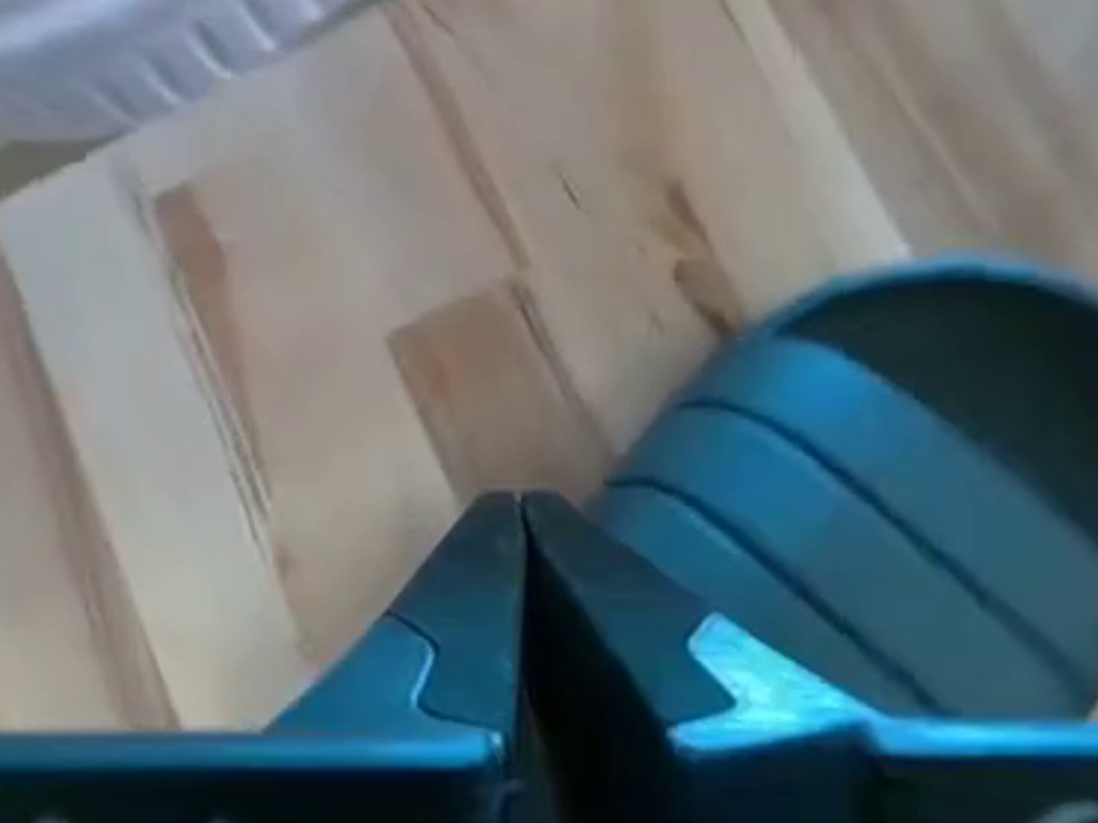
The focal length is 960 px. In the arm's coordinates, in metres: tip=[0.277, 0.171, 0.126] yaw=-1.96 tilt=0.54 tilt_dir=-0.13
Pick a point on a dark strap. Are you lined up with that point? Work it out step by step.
Dark strap: pixel (918, 498)
Spot straight below the gripper: (558, 527)
Gap right in the image ≈ 0.069 m
Gap up in the image ≈ 0.005 m
Image right, in the arm's axes = (cos(yaw), sin(yaw)) = (cos(-1.96), sin(-1.96)) = (-0.379, -0.925)
Image up, in the arm's axes = (-sin(yaw), cos(yaw)) = (0.925, -0.379)
Move = gap right × image right + gap up × image up = 0.069 × (-0.379, -0.925) + 0.005 × (0.925, -0.379) = (-0.022, -0.066) m
Target = tip + move = (0.277, 0.171) + (-0.022, -0.066) = (0.255, 0.105) m
Length of the move = √((-0.022)² + (-0.066)²) = 0.070 m
Lined up (within 0.02 m)? 0.070 ≥ 0.02, so no
